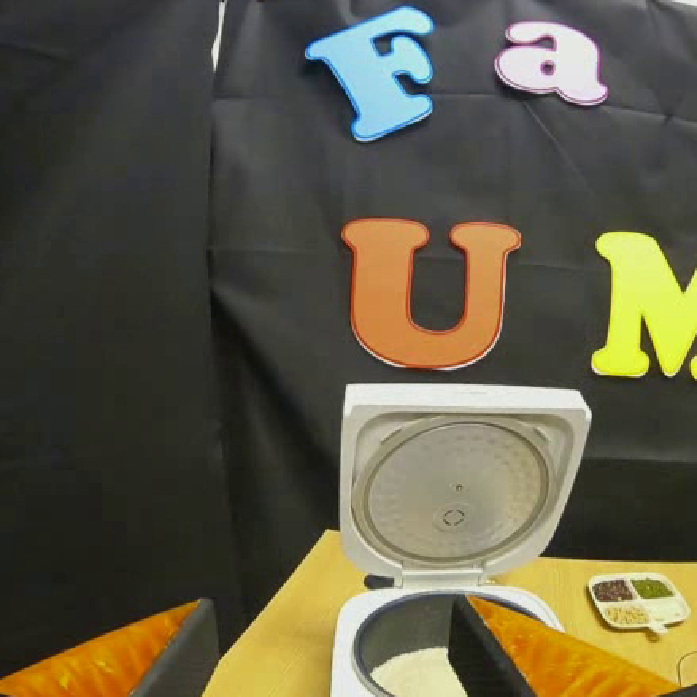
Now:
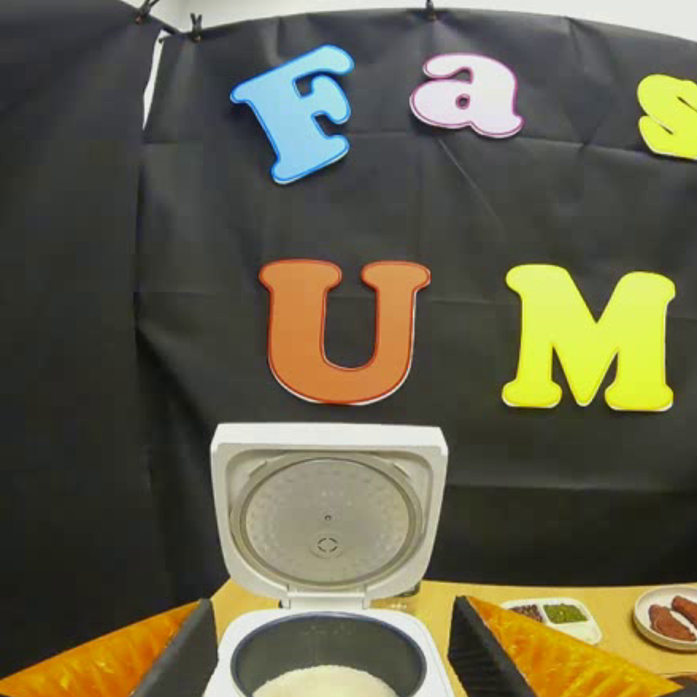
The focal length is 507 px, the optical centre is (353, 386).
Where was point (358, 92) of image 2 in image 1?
[439, 54]
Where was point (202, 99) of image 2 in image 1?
[273, 56]
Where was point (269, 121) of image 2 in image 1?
[347, 78]
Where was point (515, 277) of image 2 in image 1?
[604, 243]
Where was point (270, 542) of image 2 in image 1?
[392, 514]
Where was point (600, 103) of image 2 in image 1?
[681, 79]
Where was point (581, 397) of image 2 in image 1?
[668, 368]
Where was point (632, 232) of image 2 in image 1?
out of view
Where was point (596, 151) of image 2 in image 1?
[678, 124]
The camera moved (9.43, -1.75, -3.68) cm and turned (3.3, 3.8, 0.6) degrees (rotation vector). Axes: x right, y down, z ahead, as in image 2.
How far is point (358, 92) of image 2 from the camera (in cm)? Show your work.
Same point in image 1: (439, 54)
Lens distortion: too large to triangulate
Depth by eye ≈ 82.9 cm
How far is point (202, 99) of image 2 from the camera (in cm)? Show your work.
Same point in image 1: (273, 56)
Lens distortion: too large to triangulate
Depth by eye ≈ 87.2 cm
